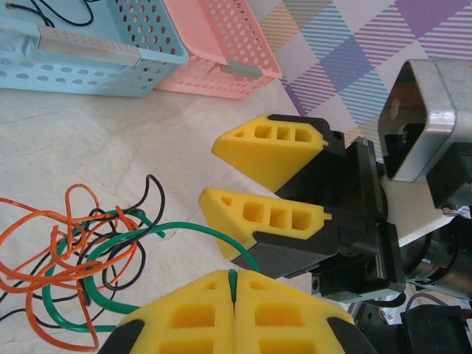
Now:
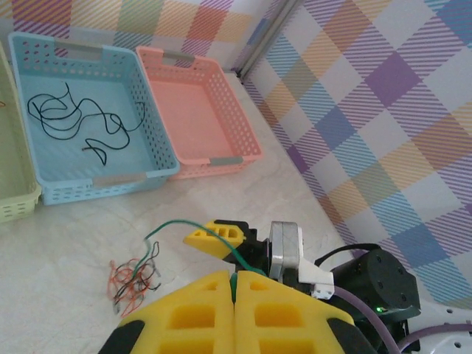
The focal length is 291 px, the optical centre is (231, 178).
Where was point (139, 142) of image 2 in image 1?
[109, 25]
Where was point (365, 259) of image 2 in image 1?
moved
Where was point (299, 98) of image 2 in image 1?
[303, 26]
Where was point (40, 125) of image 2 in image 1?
out of view
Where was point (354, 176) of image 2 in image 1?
[362, 123]
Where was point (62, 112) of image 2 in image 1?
out of view
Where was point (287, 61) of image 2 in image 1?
out of view
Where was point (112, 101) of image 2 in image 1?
out of view
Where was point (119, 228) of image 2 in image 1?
[82, 146]
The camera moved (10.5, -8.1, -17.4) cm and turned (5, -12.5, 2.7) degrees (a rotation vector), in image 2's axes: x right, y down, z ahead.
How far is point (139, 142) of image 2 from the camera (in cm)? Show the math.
Match in image 1: (109, 25)
Lens distortion: small
Corrected for the turn = (109, 25) rotated by (-5, 12.5, -2.7) degrees = (176, 68)
Disparity in y = 68 - 142 = -74 px
Pixels from centre = 68 - 178 = -110 px
Depth = (focal length * move down - pixels from centre * move ahead) / disparity = (291 * (-8.1) - (-110) * (-17.4)) / (-74) = (-2357.1 - 1914) / (-74) = -4271.1 / (-74) = 57.7 cm
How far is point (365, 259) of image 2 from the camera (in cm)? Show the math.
Match in image 1: it moved, so can't triangulate
Depth: about 27.2 cm
